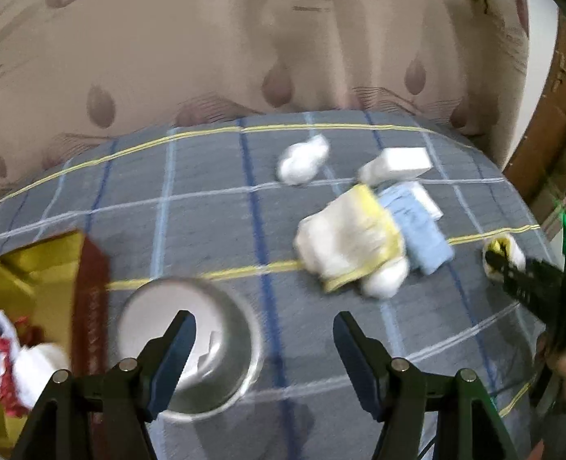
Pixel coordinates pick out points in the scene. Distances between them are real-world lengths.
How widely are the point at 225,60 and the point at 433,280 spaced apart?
38.3 cm

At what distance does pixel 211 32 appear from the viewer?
0.254 m

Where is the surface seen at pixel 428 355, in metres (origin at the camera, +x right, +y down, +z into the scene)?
(0.134, 0.109, 0.179)

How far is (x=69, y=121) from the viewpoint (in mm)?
274

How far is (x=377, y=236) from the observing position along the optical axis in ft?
0.582

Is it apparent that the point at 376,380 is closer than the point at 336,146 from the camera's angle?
Yes

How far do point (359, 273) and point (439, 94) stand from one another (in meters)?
0.455

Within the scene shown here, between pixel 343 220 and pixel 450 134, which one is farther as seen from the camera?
pixel 450 134

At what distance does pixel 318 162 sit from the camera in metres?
0.295

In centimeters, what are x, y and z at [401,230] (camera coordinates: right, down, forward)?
(11.5, 0.0, 22.5)

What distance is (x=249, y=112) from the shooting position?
369 mm

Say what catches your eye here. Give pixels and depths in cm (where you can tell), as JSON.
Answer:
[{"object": "steel bowl", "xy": [223, 356], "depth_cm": 14.5}, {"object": "plaid-covered desk", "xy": [202, 217], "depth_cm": 25.9}, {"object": "red-and-white cloth", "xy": [6, 344]}, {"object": "gold tray", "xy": [39, 266]}]

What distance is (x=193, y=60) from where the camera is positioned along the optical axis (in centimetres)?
28.1

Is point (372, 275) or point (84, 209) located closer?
point (372, 275)

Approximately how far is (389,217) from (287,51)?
0.279 metres

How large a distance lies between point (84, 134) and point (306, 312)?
0.434m

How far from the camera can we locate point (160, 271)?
218mm

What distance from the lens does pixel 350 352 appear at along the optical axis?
0.089 metres
